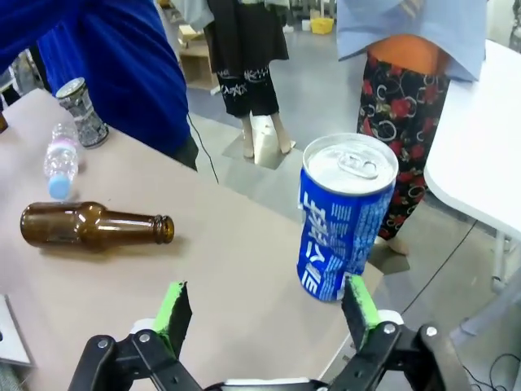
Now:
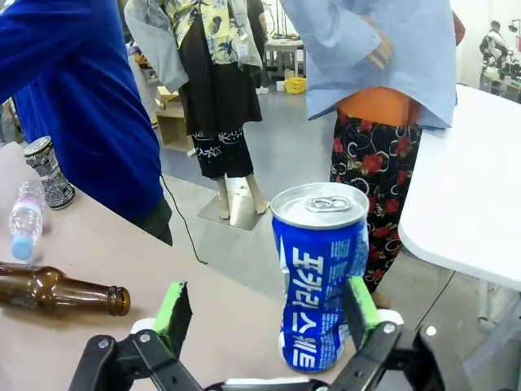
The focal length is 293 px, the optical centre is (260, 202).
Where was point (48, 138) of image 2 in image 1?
[81, 79]
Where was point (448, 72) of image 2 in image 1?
[478, 27]
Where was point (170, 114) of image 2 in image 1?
[193, 53]
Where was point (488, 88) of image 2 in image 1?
[517, 47]
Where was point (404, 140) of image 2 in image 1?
[432, 88]
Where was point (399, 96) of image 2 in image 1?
[428, 45]
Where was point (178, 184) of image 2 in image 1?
[203, 122]
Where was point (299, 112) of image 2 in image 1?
[325, 53]
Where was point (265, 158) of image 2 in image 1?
[290, 97]
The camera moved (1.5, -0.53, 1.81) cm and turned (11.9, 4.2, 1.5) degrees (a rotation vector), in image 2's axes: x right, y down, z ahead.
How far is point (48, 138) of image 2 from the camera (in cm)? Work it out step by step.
In image 1: (81, 79)
Lens distortion: too large to triangulate
Depth by eye: about 35.5 cm
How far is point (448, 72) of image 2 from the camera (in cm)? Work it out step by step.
In image 1: (478, 27)
Lens distortion: too large to triangulate
Depth by eye: about 47.3 cm
